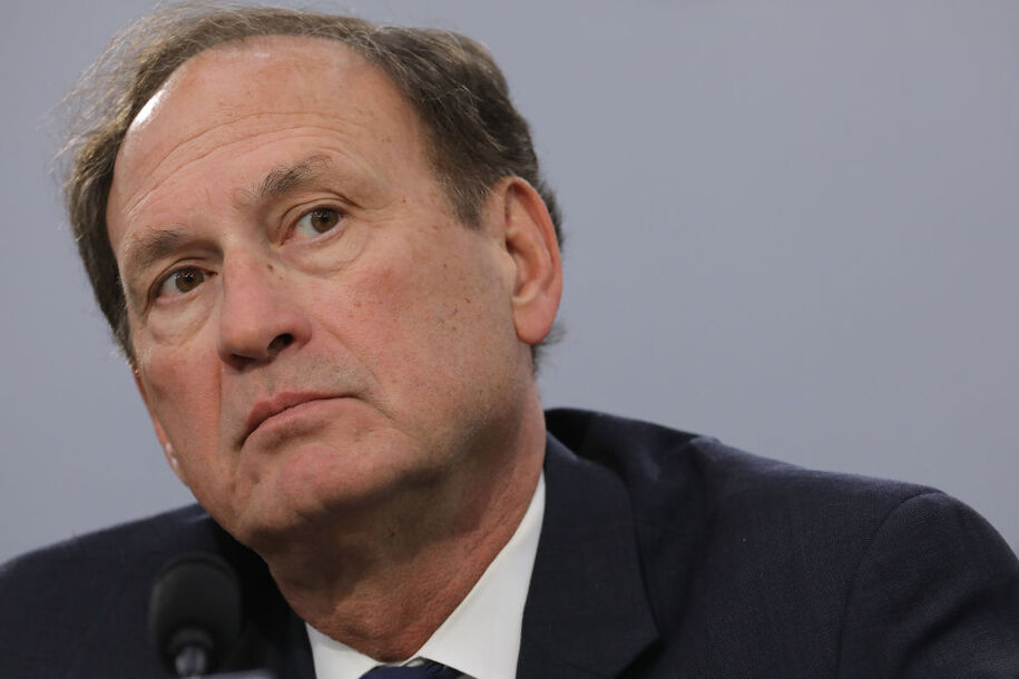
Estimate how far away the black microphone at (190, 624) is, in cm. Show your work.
Opposite edges: (190, 555), (190, 678)
Real size parallel to the image plane ≈ 4.8 cm
Size in pixels = 678 - 555 = 123 px
Focal length ≈ 6570 px
Depth = focal length · real size / size in pixels = 6570 · 4.8 / 123 = 256.4 cm
